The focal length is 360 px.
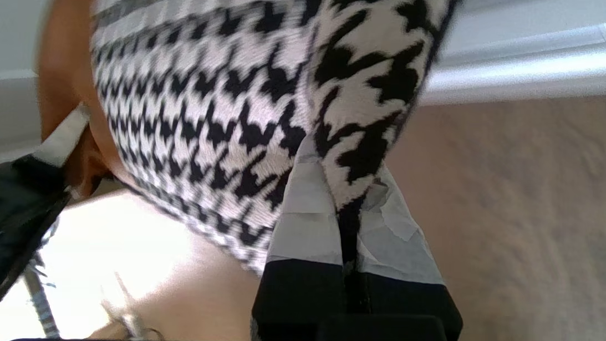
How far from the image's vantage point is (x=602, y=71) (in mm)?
234

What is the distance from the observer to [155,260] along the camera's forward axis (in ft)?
3.575

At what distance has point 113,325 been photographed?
5.317ft

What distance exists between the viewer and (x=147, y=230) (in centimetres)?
103.1

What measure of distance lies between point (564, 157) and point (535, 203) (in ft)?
0.179

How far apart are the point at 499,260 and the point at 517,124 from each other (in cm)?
15.5

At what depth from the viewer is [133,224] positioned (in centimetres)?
108.1

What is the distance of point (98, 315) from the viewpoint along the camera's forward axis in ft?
5.894

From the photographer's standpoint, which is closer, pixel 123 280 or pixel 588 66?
pixel 588 66

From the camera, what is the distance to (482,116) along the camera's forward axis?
0.346 meters

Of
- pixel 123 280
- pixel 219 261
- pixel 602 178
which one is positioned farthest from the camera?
pixel 123 280

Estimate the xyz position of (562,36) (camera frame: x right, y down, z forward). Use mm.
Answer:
(178, -92, 241)

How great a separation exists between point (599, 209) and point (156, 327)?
148.0cm

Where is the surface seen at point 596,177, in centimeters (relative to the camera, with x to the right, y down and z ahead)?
(25.4, 0.6, 30.7)

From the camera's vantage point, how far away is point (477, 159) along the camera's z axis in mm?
368

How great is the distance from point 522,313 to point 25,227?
0.512 m

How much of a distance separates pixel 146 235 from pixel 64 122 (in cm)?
79.2

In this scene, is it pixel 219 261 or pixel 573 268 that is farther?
pixel 219 261

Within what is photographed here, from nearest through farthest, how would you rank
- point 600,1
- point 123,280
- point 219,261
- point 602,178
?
point 600,1 < point 602,178 < point 219,261 < point 123,280

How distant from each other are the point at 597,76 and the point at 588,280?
212mm

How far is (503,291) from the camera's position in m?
0.400

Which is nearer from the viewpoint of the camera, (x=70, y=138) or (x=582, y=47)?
(x=582, y=47)

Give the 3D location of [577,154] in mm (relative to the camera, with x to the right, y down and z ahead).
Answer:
(239, -14, 308)
